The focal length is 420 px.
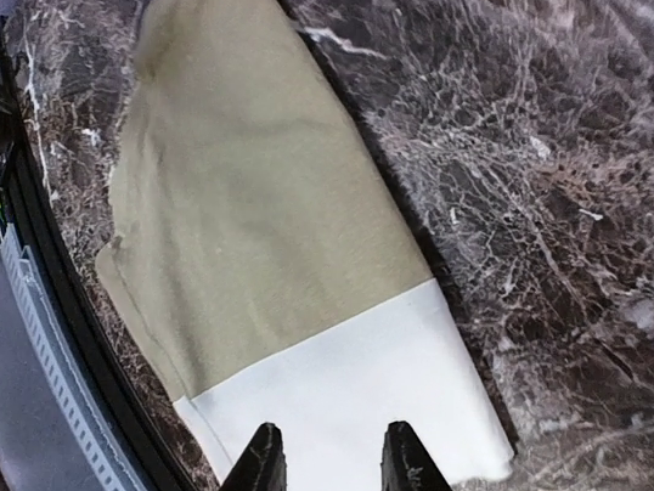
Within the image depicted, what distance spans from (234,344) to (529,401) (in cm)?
13.2

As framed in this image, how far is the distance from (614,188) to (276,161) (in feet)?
0.440

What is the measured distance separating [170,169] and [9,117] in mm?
297

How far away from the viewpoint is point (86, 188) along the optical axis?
0.263 meters

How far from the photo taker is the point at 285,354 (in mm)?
176

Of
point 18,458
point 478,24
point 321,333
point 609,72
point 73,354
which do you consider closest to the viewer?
point 609,72

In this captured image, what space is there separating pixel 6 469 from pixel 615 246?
29.92 inches

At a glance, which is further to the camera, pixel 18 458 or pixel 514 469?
pixel 18 458

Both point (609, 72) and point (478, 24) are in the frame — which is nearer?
point (609, 72)

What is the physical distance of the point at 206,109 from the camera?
0.202 metres

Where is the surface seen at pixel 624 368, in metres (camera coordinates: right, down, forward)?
(0.104, 0.043, 0.116)

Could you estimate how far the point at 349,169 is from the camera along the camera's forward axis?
156 mm

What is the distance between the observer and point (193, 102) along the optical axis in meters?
0.207

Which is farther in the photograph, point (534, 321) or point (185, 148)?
point (185, 148)

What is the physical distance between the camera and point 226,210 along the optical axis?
19.1cm

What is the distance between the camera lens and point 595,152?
0.120m

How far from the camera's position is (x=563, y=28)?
121mm

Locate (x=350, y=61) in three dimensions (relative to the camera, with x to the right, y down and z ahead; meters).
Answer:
(0.010, -0.077, 0.163)

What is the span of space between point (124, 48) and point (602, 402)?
33.0 centimetres

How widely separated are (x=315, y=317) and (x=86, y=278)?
19.4 centimetres

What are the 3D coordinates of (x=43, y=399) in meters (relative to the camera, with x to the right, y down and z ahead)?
(-0.274, 0.147, 0.319)

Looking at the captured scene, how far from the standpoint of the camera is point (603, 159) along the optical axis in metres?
0.119

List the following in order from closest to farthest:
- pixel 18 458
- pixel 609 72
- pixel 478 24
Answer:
pixel 609 72
pixel 478 24
pixel 18 458
